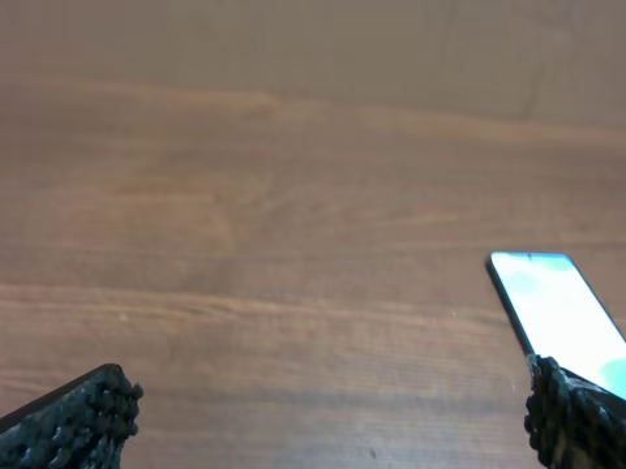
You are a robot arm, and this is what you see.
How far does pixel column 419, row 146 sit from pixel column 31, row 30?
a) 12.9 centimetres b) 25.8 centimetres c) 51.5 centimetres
c
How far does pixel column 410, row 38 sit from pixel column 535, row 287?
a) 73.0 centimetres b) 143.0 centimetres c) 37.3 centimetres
c
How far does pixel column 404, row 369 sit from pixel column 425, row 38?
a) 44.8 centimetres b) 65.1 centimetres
a
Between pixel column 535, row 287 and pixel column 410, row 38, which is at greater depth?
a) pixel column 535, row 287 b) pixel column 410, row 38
b
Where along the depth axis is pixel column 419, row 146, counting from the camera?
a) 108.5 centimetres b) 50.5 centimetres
b
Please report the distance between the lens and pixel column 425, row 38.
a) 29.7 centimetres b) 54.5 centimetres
b
